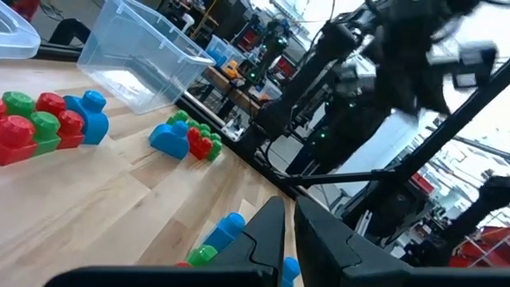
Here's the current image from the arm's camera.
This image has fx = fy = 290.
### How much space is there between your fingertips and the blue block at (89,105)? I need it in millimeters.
353mm, roughly.

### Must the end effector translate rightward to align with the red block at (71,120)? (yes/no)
No.

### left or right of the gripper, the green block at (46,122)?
Left for the green block at (46,122).

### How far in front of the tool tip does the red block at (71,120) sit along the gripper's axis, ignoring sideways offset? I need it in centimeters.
22.0cm ahead.

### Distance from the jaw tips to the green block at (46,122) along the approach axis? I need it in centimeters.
Around 18.8cm to go.

